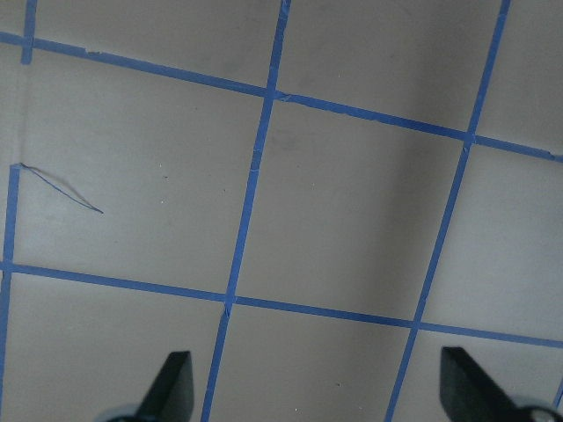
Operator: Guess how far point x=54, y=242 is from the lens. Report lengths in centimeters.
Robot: 45.0 cm or so.
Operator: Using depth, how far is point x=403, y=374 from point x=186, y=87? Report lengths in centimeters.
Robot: My estimate is 44.5 cm.
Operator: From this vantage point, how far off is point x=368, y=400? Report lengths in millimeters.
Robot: Around 539 mm.
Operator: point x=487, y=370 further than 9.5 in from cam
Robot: Yes.
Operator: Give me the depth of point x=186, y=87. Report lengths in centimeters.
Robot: Close to 43.2 cm.
